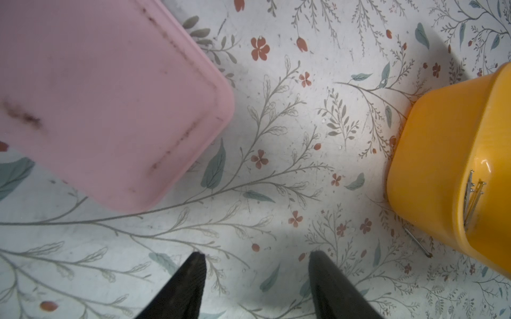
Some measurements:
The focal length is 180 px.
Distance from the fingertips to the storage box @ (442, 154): 179 millimetres.
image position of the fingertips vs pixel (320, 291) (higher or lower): Higher.
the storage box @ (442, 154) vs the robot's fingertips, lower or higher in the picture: Higher.
